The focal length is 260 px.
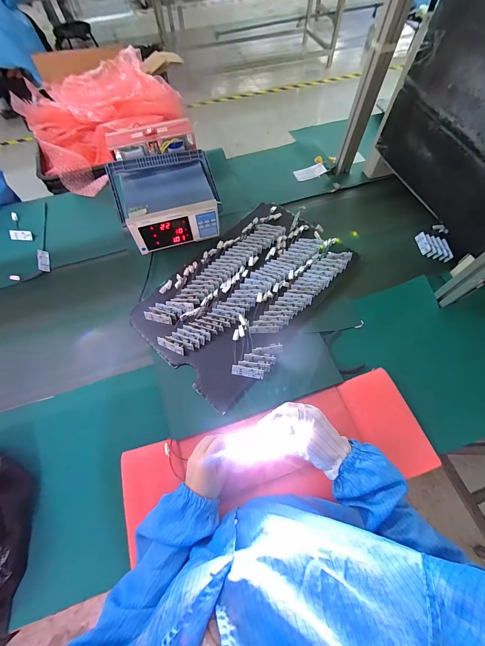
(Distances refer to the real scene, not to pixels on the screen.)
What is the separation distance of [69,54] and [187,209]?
1.011 m

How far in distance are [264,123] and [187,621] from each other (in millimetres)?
2862

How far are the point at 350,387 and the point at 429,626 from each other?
377mm

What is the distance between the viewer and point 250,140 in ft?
7.008

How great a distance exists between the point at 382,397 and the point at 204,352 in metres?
0.373

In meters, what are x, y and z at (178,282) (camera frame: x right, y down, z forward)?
(-0.157, -0.099, 0.637)

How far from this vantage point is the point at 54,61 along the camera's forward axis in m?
0.991

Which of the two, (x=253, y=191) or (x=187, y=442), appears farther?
(x=253, y=191)

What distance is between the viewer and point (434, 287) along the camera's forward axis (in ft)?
2.085

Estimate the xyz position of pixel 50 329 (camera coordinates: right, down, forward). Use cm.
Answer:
(-58.0, 2.1, 78.8)

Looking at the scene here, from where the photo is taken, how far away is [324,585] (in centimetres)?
21.2

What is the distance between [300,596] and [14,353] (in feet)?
2.792

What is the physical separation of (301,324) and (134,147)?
1.934 feet

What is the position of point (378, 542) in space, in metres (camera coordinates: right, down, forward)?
(0.133, 0.215, 0.256)

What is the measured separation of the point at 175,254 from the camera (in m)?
0.717

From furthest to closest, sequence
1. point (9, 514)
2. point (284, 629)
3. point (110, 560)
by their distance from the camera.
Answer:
point (110, 560) → point (9, 514) → point (284, 629)

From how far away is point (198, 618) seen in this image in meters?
0.202

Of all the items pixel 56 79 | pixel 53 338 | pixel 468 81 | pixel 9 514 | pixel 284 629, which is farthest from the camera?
pixel 56 79

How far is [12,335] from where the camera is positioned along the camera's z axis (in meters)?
0.689

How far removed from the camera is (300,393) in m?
0.530

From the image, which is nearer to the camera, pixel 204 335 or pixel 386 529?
pixel 386 529

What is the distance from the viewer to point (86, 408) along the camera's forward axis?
0.572 meters

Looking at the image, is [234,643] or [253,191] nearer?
[234,643]
